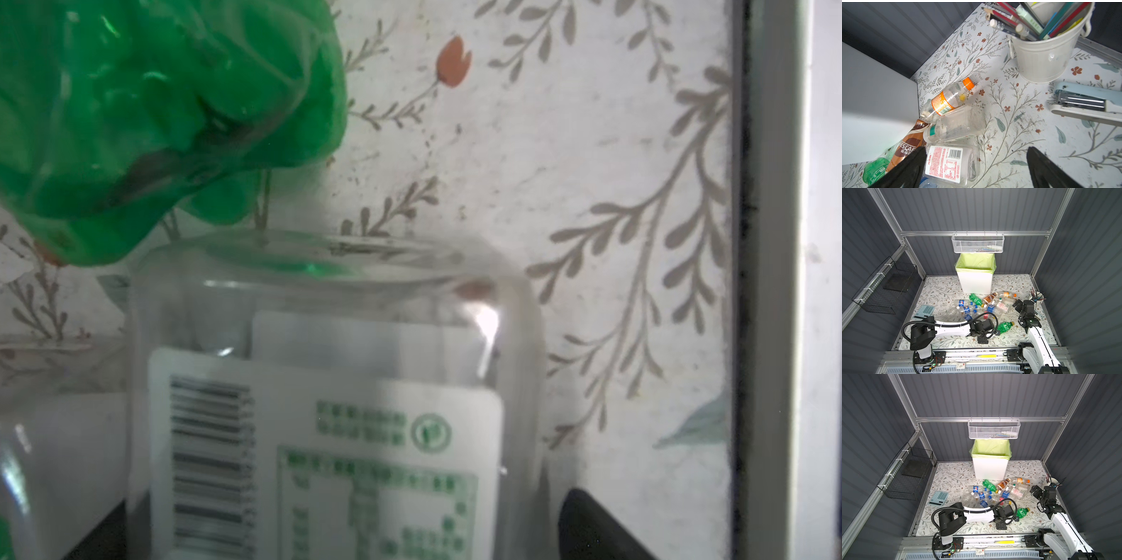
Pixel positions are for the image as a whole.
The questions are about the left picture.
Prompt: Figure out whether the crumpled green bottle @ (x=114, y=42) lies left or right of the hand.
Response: Easy: left.

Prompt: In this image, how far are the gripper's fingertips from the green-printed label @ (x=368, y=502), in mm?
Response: That's about 31mm.

